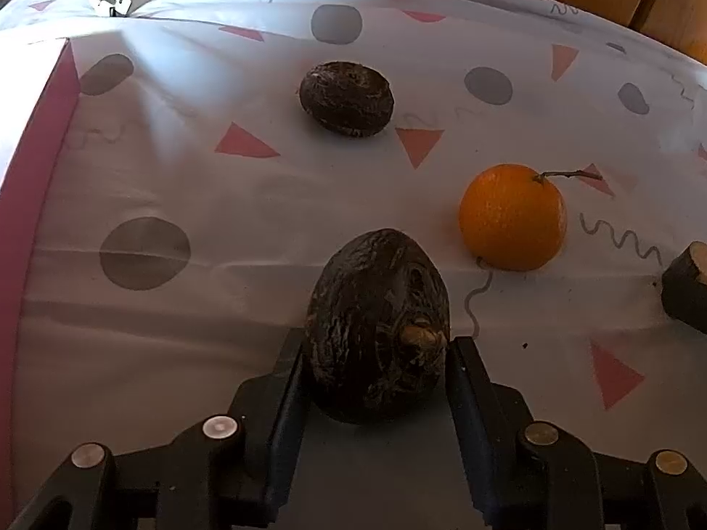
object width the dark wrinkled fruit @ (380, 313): 36 millimetres
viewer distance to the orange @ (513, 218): 147 millimetres
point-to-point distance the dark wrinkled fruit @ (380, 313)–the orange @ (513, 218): 69 millimetres
